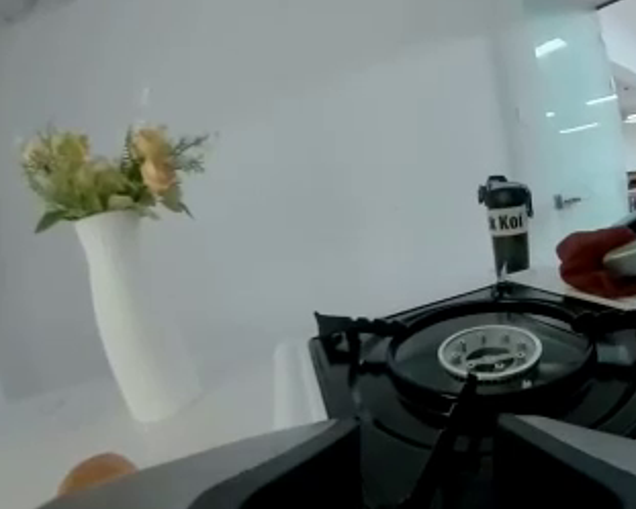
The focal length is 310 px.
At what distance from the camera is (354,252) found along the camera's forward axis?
43.29 inches

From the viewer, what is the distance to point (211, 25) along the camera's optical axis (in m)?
0.96

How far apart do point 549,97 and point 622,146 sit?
74.5 centimetres

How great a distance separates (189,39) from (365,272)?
3.282 feet

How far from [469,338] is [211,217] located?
37.76 inches

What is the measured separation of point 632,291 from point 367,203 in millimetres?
956

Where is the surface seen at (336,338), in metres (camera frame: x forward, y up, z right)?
(0.248, -0.067, 0.013)

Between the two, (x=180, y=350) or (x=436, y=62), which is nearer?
(x=180, y=350)

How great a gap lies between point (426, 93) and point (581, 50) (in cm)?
119.4

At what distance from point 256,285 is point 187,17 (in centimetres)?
93.1

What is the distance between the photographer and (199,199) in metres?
1.01

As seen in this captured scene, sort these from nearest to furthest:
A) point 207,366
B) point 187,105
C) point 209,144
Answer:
point 209,144 → point 207,366 → point 187,105

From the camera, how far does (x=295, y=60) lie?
1009mm

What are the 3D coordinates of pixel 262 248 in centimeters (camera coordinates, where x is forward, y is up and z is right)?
(105.4, 2.0, -18.0)

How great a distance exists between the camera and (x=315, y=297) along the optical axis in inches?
42.93

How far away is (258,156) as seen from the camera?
3.373 ft

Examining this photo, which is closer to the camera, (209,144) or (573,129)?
(209,144)

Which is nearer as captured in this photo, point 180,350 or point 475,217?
point 180,350

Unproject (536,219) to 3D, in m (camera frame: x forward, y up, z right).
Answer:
(1.199, 0.179, 1.009)

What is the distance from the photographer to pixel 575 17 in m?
1.14

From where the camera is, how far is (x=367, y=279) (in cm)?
111.3

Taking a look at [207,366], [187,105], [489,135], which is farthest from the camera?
[489,135]

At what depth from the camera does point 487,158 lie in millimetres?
1146
